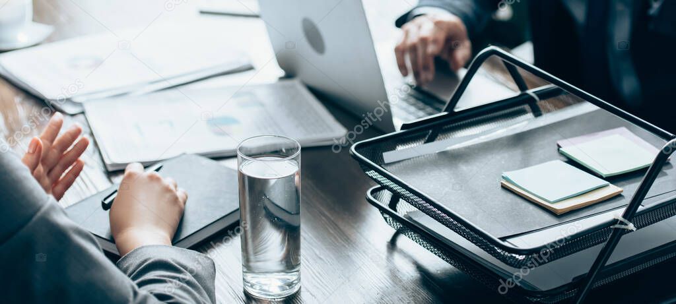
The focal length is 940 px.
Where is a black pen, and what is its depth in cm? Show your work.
Pixel: (114, 193)
Endpoints: (101, 206), (162, 163)
Size in the image = √((162 - 101)² + (206 - 163)²) = 75 px
Real size ≈ 7.2 cm
Depth = focal length · real size / size in the image = 940 · 7.2 / 75 = 90.2 cm
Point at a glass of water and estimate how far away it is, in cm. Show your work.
Pixel: (270, 215)
Endpoints: (269, 136), (272, 298)
Size in the image = √((272 - 269)² + (298 - 136)²) = 162 px
Real size ≈ 14.1 cm
Depth = focal length · real size / size in the image = 940 · 14.1 / 162 = 81.8 cm
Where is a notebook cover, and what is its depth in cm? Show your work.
Pixel: (198, 208)
Endpoints: (76, 222), (236, 190)
Size in the image = √((236 - 76)² + (222 - 190)²) = 163 px
Real size ≈ 16.1 cm
Depth = focal length · real size / size in the image = 940 · 16.1 / 163 = 92.8 cm
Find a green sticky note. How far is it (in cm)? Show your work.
Pixel: (554, 181)
Endpoints: (502, 177), (608, 184)
Size in the image = √((608 - 502)² + (184 - 177)²) = 106 px
Real size ≈ 9.6 cm
Depth = focal length · real size / size in the image = 940 · 9.6 / 106 = 85.1 cm
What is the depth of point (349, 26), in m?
1.049
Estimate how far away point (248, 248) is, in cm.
81.9
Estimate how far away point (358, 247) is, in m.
0.895
